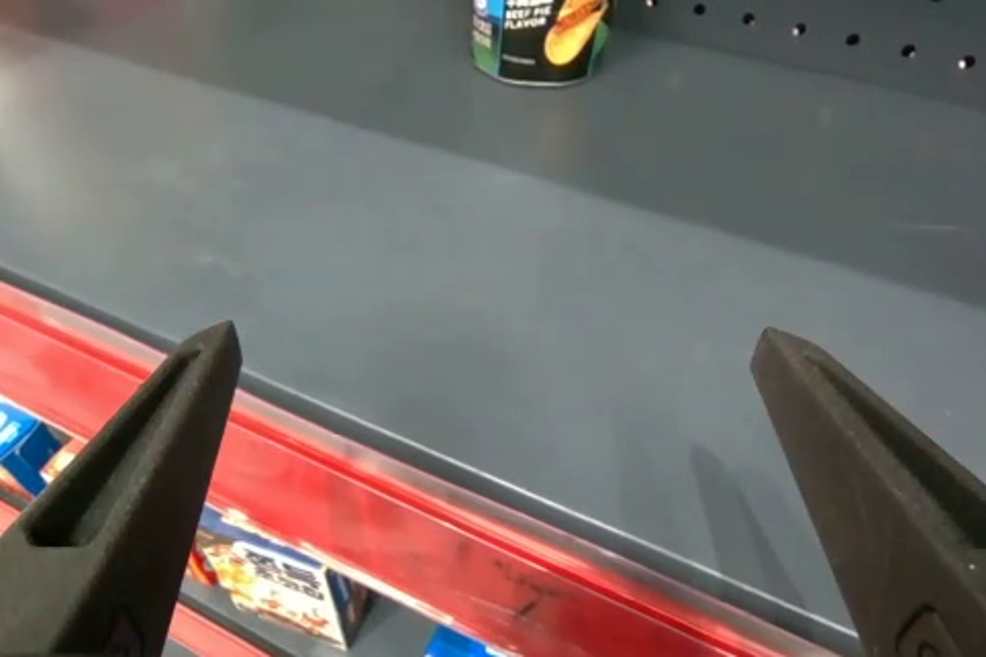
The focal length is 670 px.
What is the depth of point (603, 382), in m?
0.207
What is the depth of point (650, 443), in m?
0.193
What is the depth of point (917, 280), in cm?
23.9
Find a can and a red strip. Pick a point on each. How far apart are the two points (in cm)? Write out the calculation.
Can: at (535, 37), depth ≈ 30.8 cm
Red strip: at (627, 643), depth ≈ 17.4 cm
Offset across the image ≈ 22.5 cm
Depth offset = 30.8 - 17.4 = 13.4 cm
Total distance = √(offset across the image² + depth offset²) = √(22.5² + 13.4²) = 26.2 cm
